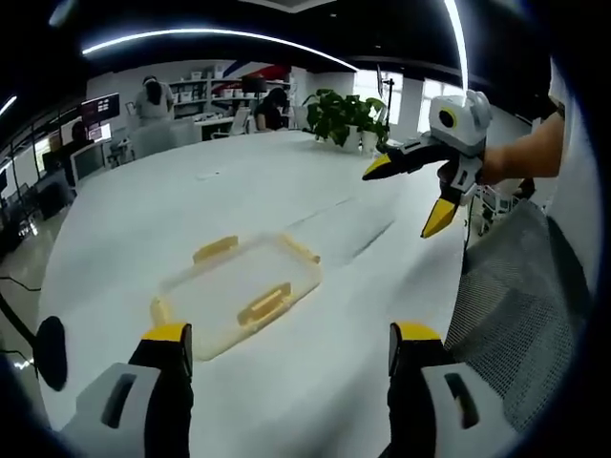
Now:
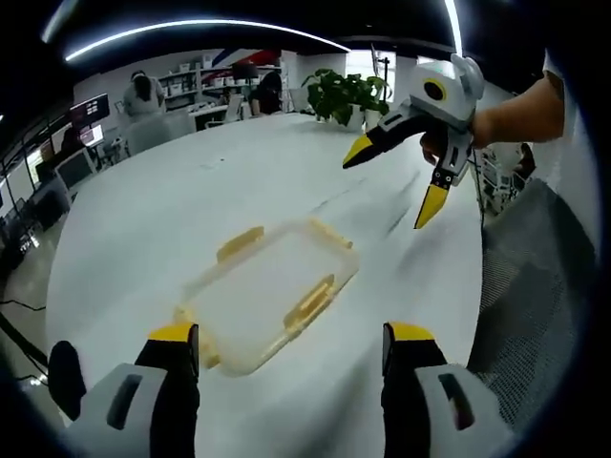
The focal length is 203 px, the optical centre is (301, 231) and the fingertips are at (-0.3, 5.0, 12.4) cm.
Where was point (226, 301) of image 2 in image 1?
[196, 298]
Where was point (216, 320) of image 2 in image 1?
[187, 313]
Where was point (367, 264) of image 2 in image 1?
[331, 278]
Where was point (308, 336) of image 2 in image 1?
[263, 336]
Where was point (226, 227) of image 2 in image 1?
[210, 233]
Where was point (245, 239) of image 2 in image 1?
[220, 246]
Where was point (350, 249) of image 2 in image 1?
[317, 263]
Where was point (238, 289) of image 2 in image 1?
[208, 289]
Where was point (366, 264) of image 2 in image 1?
[330, 278]
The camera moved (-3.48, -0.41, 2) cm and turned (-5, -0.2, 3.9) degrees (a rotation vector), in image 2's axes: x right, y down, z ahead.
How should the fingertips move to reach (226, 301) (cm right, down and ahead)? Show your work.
In image 1: (196, 298)
Lens distortion: too large to triangulate
Estimated depth ≈ 17.6 cm
Right of the camera ≈ -7.1 cm
Down from the camera ≈ 6.7 cm
From the fingertips = (right, down, depth) - fingertips = (-7.1, 6.7, 17.6) - (-0.3, 5.0, 12.4) = (-6.8, 1.7, 5.2) cm
Between the fingers? no
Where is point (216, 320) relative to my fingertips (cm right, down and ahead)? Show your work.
In image 1: (187, 313)
Lens distortion: too large to triangulate
Estimated depth ≈ 16.0 cm
Right of the camera ≈ -7.7 cm
Down from the camera ≈ 8.1 cm
From the fingertips = (right, down, depth) - fingertips = (-7.7, 8.1, 16.0) - (-0.3, 5.0, 12.4) = (-7.4, 3.1, 3.6) cm
Between the fingers? no
